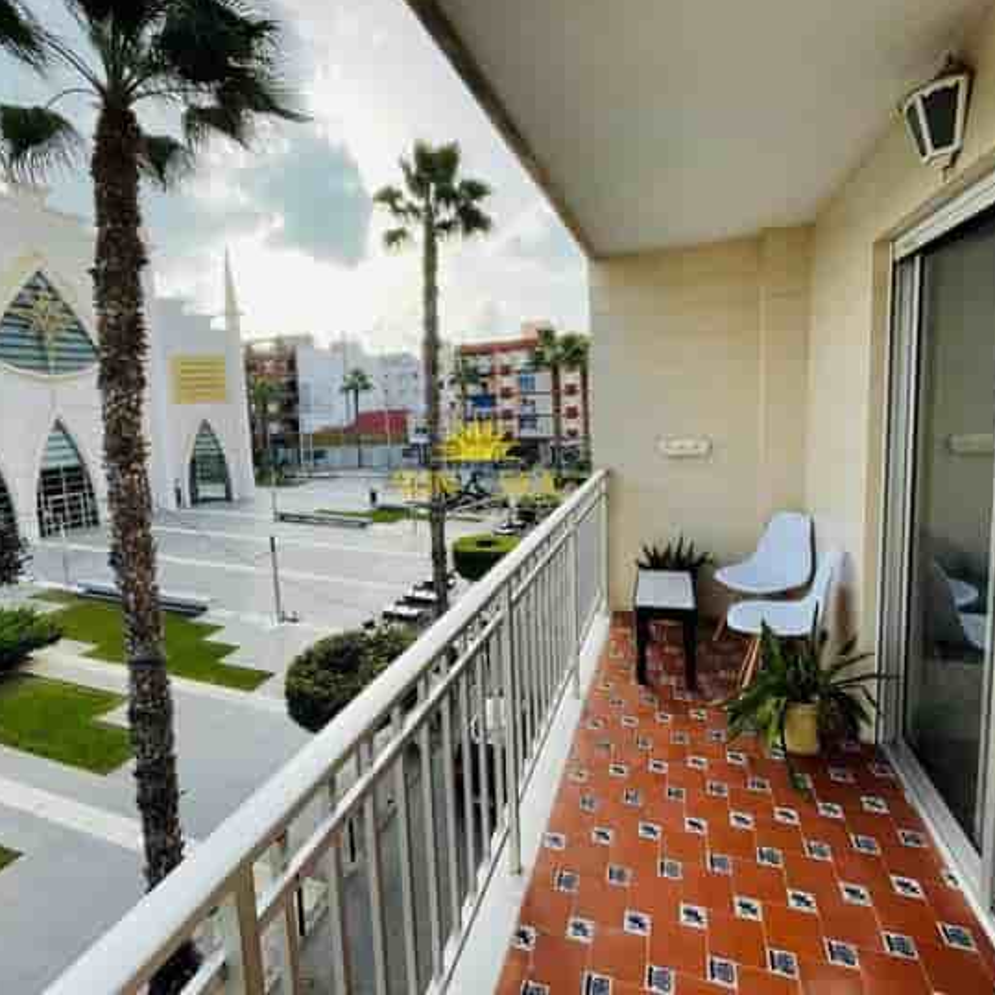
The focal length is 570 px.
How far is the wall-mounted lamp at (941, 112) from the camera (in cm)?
150.0
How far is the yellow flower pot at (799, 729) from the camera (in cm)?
218.6
